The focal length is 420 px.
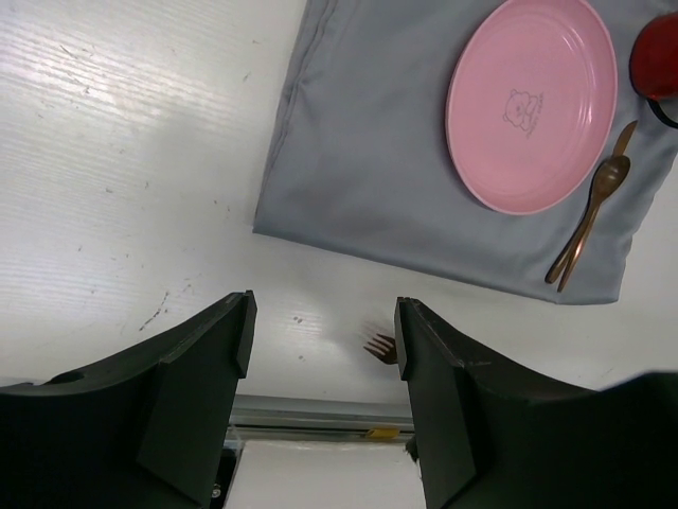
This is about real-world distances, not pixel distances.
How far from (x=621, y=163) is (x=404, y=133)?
27.9 centimetres

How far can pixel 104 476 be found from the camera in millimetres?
66

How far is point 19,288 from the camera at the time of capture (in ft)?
0.99

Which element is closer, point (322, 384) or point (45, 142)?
point (45, 142)

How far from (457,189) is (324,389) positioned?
240 millimetres

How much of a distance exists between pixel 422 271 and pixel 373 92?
0.18 metres

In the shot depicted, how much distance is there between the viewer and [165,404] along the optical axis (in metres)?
0.08

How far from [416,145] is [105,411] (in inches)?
13.91

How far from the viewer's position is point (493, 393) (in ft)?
0.20

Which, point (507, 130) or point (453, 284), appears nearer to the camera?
point (507, 130)

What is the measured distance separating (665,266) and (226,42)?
0.62 metres

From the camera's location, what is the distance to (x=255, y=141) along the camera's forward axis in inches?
13.00

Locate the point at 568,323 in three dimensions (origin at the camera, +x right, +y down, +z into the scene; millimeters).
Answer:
(294, 84, 529)

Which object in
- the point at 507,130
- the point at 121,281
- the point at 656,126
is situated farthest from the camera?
the point at 656,126

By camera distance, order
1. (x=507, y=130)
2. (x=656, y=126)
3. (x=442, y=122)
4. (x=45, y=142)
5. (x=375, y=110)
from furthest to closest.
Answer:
(x=656, y=126) → (x=507, y=130) → (x=442, y=122) → (x=375, y=110) → (x=45, y=142)

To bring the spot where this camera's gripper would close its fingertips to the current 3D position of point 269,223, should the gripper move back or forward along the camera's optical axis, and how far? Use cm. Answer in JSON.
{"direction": "forward", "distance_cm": 19.3}

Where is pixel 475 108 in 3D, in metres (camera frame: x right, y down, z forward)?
(0.126, -0.138, 0.384)

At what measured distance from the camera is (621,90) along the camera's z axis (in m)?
0.45

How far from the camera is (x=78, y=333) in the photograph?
1.070 feet

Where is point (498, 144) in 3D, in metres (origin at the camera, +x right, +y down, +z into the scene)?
(0.156, -0.111, 0.405)

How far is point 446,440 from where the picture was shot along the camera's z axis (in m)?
0.09

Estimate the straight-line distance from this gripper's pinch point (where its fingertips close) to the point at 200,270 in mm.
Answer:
224

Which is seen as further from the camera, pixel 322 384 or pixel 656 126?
pixel 656 126

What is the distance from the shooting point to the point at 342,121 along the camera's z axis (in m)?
0.34

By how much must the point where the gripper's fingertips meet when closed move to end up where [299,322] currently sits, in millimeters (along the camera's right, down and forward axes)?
(-31, 44, 243)

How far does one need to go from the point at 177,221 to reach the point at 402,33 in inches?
9.38

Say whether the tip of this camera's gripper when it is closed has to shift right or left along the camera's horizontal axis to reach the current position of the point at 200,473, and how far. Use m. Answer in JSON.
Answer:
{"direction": "left", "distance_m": 0.029}
